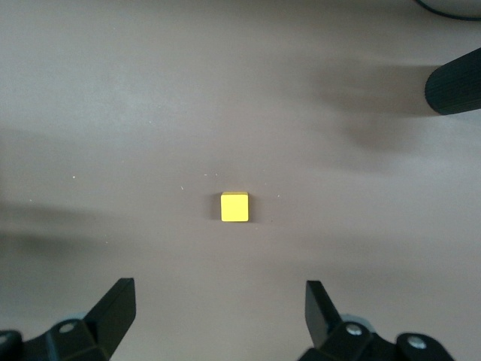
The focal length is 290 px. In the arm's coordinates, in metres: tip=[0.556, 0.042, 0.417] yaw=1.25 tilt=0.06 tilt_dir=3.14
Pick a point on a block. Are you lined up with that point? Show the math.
Block: pixel (235, 207)
Going straight down, the gripper lands at: (238, 201)
Error right in the picture: about -0.005 m
Error up in the picture: about -0.010 m
Picture right, in the arm's axes = (cos(yaw), sin(yaw)) = (cos(1.25), sin(1.25)) = (0.315, 0.949)
Picture up, in the arm's axes = (-sin(yaw), cos(yaw)) = (-0.949, 0.315)
Move = error right * picture right + error up * picture up = -0.005 * (0.315, 0.949) + (-0.010) * (-0.949, 0.315) = (0.008, -0.008) m
Goal = tip + move = (0.556, 0.042) + (0.008, -0.008) = (0.564, 0.034) m
Length of the move = sqrt(0.008^2 + (-0.008)^2) = 0.011 m
Lined up (within 0.02 m)? 0.011 < 0.02, so yes
